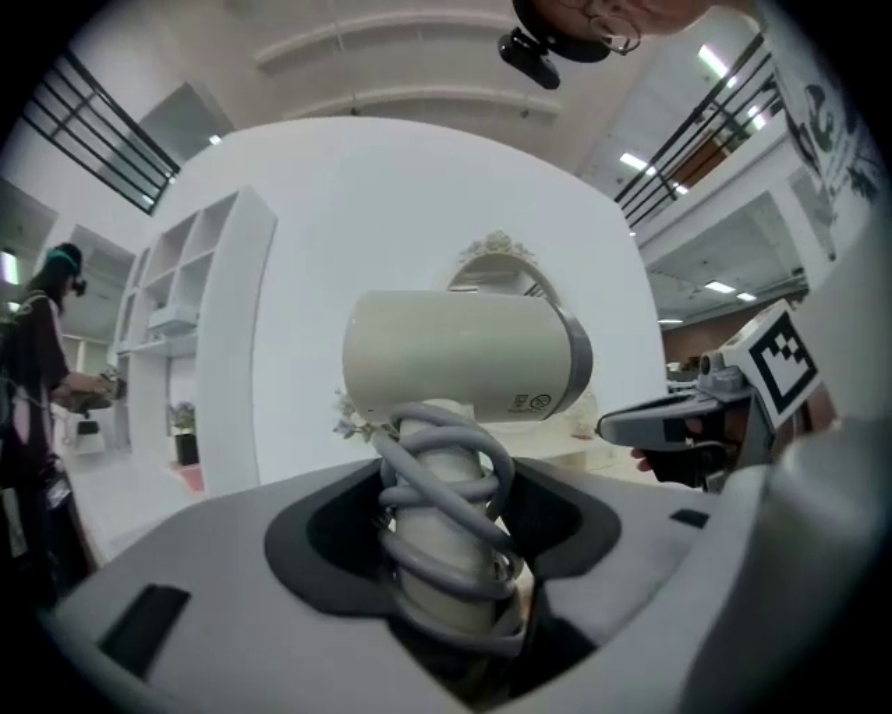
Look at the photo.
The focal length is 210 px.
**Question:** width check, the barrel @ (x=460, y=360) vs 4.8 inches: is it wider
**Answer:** Nope.

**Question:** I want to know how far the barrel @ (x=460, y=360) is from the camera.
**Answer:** 9.4 centimetres.

